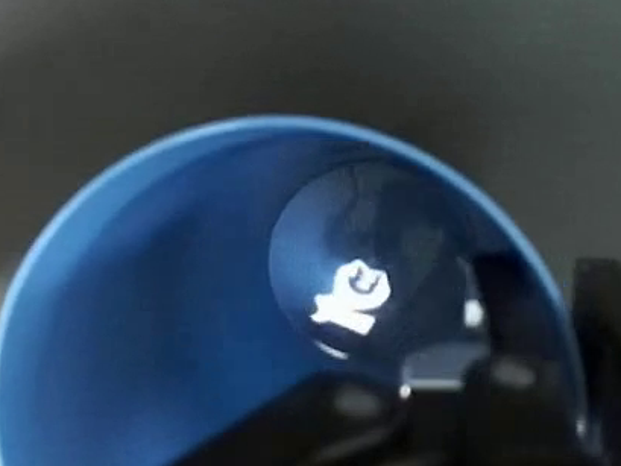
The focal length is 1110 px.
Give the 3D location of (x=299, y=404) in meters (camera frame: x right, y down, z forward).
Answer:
(-0.001, 0.018, 0.120)

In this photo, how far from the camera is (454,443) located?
0.123 metres

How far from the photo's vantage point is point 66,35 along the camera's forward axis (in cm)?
31.0

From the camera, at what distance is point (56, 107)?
318mm

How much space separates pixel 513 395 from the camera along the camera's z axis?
12.4cm

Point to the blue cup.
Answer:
(131,337)

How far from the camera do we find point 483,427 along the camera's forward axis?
115mm

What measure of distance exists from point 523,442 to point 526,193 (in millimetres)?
200

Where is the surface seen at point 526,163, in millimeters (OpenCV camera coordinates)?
(59, -19, 301)

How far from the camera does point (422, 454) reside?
0.122m

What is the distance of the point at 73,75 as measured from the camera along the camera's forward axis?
31.4 cm

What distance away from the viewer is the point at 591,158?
0.297 metres

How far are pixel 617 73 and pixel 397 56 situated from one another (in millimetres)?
58
